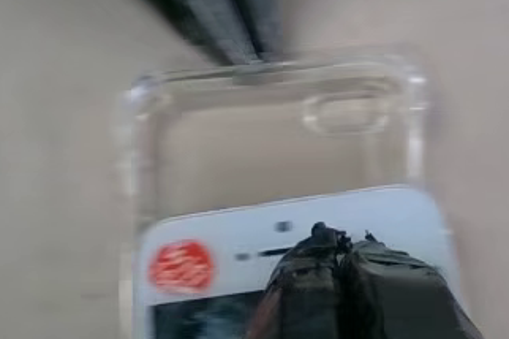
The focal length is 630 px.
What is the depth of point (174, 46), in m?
0.122
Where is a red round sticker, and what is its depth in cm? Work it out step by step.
Position in the image: (182, 263)
Opposite edges: (149, 266), (214, 266)
Size in pixels = 214 − 149 = 65 px
Actual size ≈ 1.1 cm
Depth = focal length × actual size ÷ size in pixels = 630 × 1.1 ÷ 65 = 10.7 cm
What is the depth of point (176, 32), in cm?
12.2
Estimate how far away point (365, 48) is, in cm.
11.8
